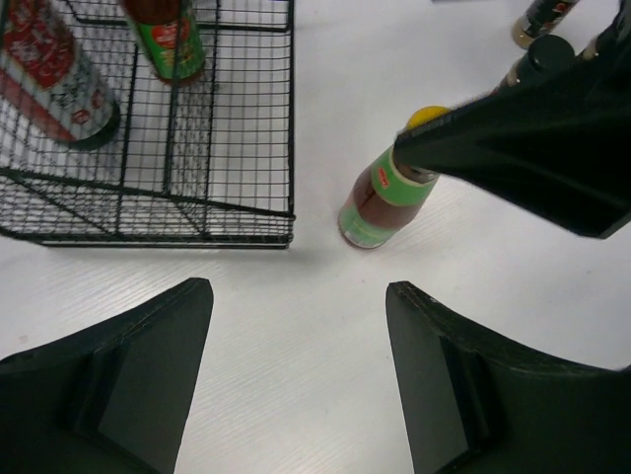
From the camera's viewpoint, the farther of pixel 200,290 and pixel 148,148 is pixel 148,148.
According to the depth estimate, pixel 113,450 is three inches from the camera.
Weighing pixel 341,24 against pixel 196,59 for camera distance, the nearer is pixel 196,59.
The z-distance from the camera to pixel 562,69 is four inches.
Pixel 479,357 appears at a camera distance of three inches.
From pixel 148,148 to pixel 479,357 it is fifteen inches.
